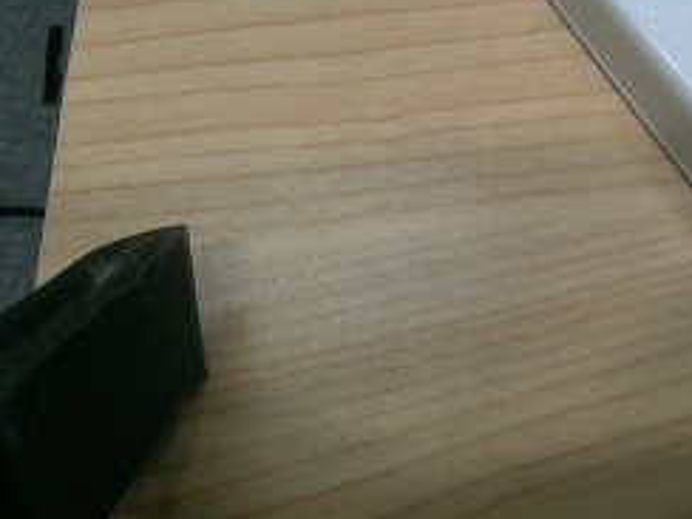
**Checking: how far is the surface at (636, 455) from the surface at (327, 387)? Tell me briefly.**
The surface at (327, 387) lies at a distance from the surface at (636, 455) of about 4.8 centimetres.

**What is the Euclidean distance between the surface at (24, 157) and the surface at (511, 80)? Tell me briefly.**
The distance of the surface at (24, 157) from the surface at (511, 80) is about 89.8 centimetres.

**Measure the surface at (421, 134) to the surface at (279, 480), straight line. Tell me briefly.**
The distance from the surface at (421, 134) to the surface at (279, 480) is 6.3 centimetres.

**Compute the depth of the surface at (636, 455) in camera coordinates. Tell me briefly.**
The surface at (636, 455) appears at a camera distance of 8.7 centimetres.

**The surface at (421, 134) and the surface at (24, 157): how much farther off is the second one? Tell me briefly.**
In this image, the surface at (24, 157) is behind the surface at (421, 134) by roughly 77.0 centimetres.

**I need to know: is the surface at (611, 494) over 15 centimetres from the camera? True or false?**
false

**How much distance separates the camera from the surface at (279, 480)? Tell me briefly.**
The surface at (279, 480) has a depth from the camera of 9.3 centimetres.

